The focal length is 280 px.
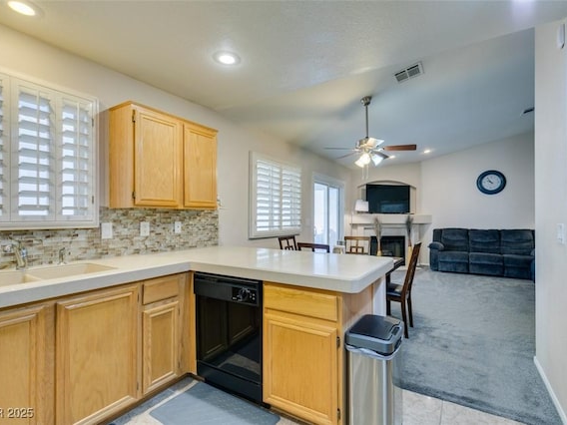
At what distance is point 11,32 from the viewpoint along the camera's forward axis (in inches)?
71.9

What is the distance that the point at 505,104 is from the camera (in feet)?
13.5

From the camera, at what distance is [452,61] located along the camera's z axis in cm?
275

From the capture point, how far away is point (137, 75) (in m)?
2.39

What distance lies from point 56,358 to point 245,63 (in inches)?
86.0

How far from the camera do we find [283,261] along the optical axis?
78.1 inches

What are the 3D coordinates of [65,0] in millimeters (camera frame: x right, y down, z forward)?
(-1156, -1130, 1568)

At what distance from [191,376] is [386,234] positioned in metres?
5.85

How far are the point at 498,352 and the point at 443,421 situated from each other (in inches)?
50.3

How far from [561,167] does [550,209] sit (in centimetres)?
35

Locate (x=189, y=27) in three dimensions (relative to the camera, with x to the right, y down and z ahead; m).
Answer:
(-0.57, -1.13, 1.77)

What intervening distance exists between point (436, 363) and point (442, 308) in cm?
161

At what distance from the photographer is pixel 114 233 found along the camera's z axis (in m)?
2.33

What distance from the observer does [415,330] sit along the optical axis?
9.84 feet

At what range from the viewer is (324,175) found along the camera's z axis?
229 inches

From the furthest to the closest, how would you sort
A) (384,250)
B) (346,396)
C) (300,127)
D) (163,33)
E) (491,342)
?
(384,250)
(300,127)
(491,342)
(163,33)
(346,396)

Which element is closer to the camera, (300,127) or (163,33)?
(163,33)

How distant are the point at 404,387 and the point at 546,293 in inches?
49.0

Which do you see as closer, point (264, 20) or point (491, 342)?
point (264, 20)

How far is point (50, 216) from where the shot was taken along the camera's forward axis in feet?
6.33

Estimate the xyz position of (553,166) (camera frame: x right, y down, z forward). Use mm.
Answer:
(1790, -307, 1794)

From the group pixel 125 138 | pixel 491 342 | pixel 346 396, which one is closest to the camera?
pixel 346 396

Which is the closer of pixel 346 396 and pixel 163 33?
pixel 346 396
